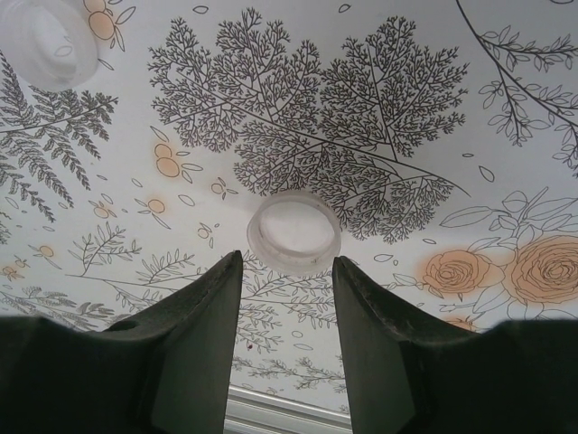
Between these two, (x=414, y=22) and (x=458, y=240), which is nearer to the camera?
(x=414, y=22)

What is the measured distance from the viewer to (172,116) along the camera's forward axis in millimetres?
149

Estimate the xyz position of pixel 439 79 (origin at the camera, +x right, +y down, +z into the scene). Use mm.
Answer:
(52, -48, 124)

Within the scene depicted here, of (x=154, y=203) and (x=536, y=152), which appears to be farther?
(x=154, y=203)

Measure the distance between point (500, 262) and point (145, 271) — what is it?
18.3 centimetres

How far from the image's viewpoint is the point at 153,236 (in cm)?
18.7

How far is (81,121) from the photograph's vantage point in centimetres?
15.9

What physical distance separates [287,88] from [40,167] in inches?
5.27

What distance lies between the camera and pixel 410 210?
15.2cm

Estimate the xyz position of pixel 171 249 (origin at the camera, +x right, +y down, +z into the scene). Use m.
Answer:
(-0.064, 0.018, 0.190)

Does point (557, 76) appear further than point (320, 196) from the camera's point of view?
No

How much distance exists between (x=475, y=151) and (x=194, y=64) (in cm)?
11.3

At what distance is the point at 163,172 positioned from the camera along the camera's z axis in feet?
0.542

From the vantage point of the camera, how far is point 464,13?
4.42 inches

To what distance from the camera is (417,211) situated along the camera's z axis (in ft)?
0.498

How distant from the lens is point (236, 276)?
0.130 metres

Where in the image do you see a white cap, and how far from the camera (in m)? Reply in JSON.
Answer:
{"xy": [293, 231], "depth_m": 0.169}

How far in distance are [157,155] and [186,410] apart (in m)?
0.118
